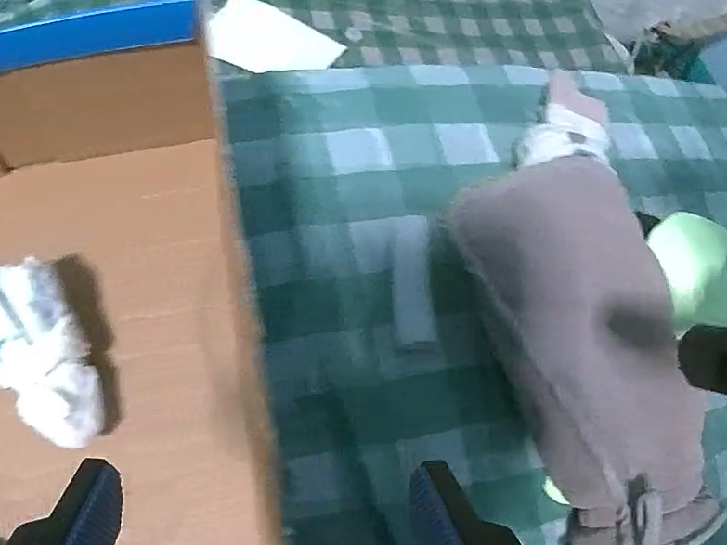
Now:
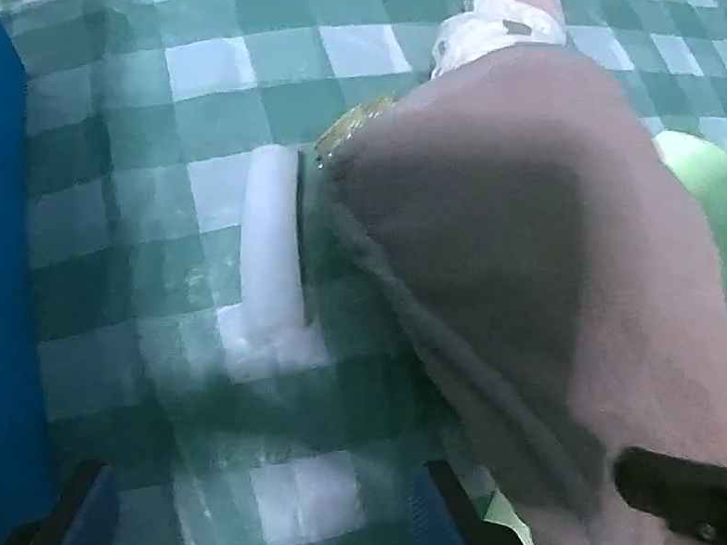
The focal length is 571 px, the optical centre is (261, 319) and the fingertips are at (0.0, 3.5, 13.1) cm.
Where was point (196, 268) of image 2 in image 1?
[359, 299]
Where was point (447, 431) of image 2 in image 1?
[524, 422]
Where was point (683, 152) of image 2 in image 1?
[685, 230]
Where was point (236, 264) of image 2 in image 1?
[387, 298]
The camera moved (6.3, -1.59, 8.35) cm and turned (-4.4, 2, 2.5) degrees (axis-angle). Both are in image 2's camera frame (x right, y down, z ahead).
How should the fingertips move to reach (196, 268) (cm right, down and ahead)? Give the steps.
In image 1: (359, 299)
Lens distortion: small
Corrected for the turn = (359, 299) rotated by (4.4, -2, -2.5) degrees = (337, 251)
Disparity in x = 337 − 196 = 141 px
Pixels from centre = 337 − 261 = 76 px
Depth = (focal length × move right − pixels from centre × move ahead) ÷ disparity = (571 × 6.3 − 76 × 8.35) ÷ 141 = (3597.3 − 634.6) ÷ 141 = 2962.7 ÷ 141 = 21.0 cm
Right of the camera = (x − centre x) × depth ÷ focal length = (196 − 261) × 21.0 ÷ 571 = -2.4 cm
Down from the camera = (y − centre y) × depth ÷ focal length = (268 − 319) × 21.0 ÷ 571 = -1.9 cm
Offset = (right, down, depth) − fingertips = (-2.4, -1.9, 21.0) − (0.0, 3.5, 13.1) = (-2.4, -5.4, 7.9) cm
Between the fingers? no
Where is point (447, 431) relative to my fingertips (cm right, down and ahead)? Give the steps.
In image 1: (524, 422)
Lens distortion: too large to triangulate
Estimated depth ≈ 19.8 cm
Right of the camera ≈ 6.8 cm
Down from the camera ≈ 4.1 cm
Offset = (right, down, depth) − fingertips = (6.8, 4.1, 19.8) − (0.0, 3.5, 13.1) = (6.8, 0.6, 6.7) cm
Between the fingers? no
